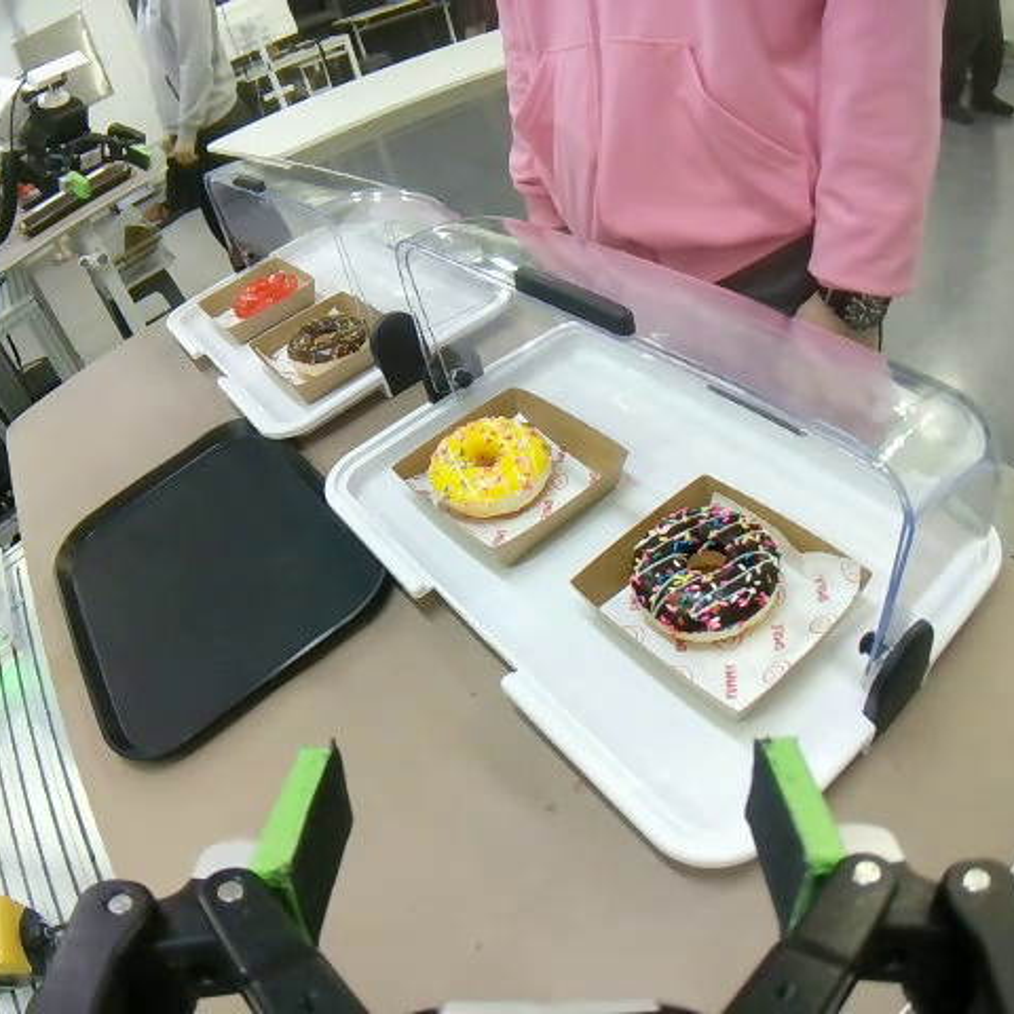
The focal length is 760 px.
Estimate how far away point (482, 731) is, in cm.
44.8
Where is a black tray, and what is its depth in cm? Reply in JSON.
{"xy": [218, 569], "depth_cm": 61.1}
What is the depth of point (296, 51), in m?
3.71
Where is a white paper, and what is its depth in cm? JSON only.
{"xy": [740, 666], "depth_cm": 43.2}
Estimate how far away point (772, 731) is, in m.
0.40
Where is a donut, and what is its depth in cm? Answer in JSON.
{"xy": [708, 565], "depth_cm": 44.5}
